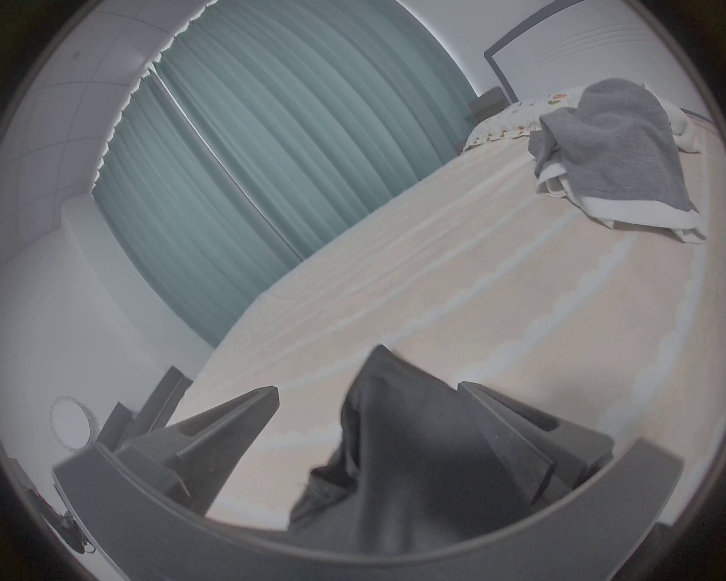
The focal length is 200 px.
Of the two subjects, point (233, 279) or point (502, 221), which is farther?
point (233, 279)

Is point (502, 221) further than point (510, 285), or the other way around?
point (502, 221)

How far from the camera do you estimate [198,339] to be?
5.766 ft

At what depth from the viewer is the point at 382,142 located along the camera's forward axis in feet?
3.284

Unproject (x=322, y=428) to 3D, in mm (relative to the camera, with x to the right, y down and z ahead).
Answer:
(-37, 124, 153)

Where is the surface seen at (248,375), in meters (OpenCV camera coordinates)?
(-0.224, 0.167, 0.334)

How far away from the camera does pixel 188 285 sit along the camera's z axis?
1.463m

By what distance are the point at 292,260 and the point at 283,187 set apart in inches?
20.12

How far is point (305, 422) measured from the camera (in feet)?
0.554

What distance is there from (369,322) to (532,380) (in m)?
0.179

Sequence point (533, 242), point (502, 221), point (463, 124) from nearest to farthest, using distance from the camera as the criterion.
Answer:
1. point (533, 242)
2. point (502, 221)
3. point (463, 124)

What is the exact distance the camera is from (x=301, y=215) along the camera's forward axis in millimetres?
1226

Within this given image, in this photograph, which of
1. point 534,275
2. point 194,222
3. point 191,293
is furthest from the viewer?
point 191,293

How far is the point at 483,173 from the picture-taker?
0.385 metres

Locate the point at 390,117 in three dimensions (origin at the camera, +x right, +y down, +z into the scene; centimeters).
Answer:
(16.1, -102.1, 91.8)

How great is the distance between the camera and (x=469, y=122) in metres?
0.917

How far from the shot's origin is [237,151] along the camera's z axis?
969 millimetres

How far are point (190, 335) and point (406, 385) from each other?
2.514 m

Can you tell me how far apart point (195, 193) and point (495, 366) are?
1.823 metres

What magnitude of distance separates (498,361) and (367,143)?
4.215 feet

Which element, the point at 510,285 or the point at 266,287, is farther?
the point at 266,287

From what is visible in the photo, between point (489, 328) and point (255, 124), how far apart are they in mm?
1509

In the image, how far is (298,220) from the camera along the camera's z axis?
1.241 m
